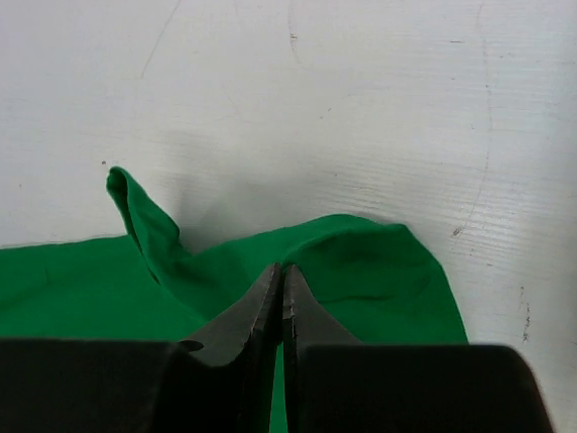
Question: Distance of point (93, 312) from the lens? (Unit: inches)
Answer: 12.0in

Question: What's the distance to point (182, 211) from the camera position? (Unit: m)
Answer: 0.293m

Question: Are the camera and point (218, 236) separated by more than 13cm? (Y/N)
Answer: Y

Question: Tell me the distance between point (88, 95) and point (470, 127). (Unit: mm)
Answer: 282mm

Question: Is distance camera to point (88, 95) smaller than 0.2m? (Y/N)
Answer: N

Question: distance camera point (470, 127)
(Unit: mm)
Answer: 235mm

